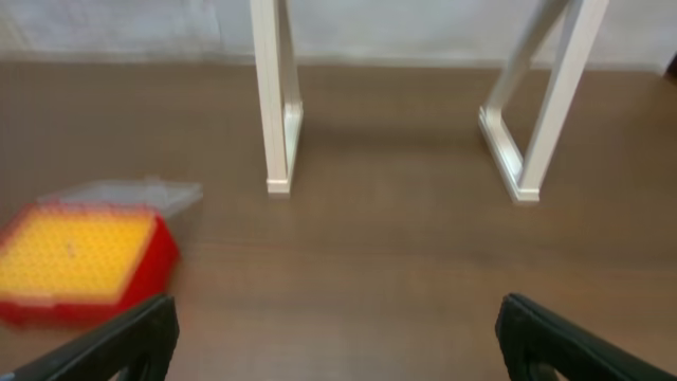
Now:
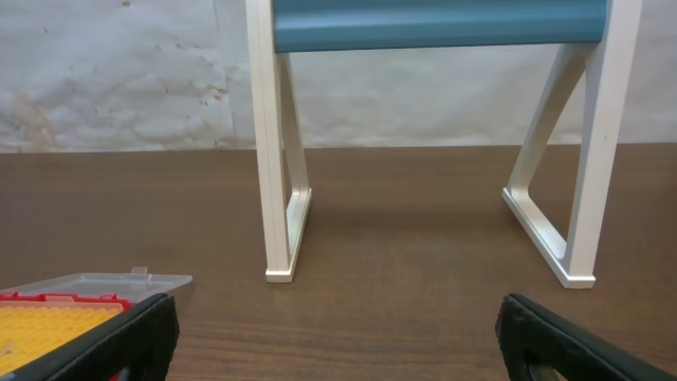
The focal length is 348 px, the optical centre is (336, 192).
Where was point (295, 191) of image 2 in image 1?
[289, 107]
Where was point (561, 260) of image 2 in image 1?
[515, 181]
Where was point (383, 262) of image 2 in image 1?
[368, 179]
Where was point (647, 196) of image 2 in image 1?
[603, 123]
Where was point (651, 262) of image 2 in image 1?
[587, 183]
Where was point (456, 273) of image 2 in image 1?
[429, 189]
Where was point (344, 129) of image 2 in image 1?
[334, 42]
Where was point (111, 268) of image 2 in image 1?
[126, 180]
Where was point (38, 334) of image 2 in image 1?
[91, 238]
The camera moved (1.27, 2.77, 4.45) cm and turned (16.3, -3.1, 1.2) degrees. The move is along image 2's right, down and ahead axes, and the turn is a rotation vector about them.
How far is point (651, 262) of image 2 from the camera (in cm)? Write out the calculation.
Same point in image 1: (587, 183)
Lens distortion: small
Corrected for the turn = (587, 183) rotated by (-16.3, 3.1, -1.2) degrees = (627, 280)
Disparity in x = 627 - 651 = -24 px
Pixels from centre = 627 - 336 = 291 px
Depth = (focal length * move right - pixels from centre * move ahead) / disparity = (348 * 1.27 - 291 * 4.45) / (-24) = (441.96 - 1294.95) / (-24) = -852.99 / (-24) = 35.5 cm
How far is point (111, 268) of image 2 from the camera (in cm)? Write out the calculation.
Same point in image 1: (126, 180)
Lens distortion: small
Corrected for the turn = (126, 180) rotated by (-16.3, 3.1, -1.2) degrees = (145, 284)
Disparity in x = 145 - 111 = 34 px
Pixels from centre = 145 - 336 = -191 px
Depth = (focal length * move right - pixels from centre * move ahead) / disparity = (348 * 1.27 - (-191) * 4.45) / 34 = (441.96 - (-849.95)) / 34 = 1291.91 / 34 = 38.0 cm
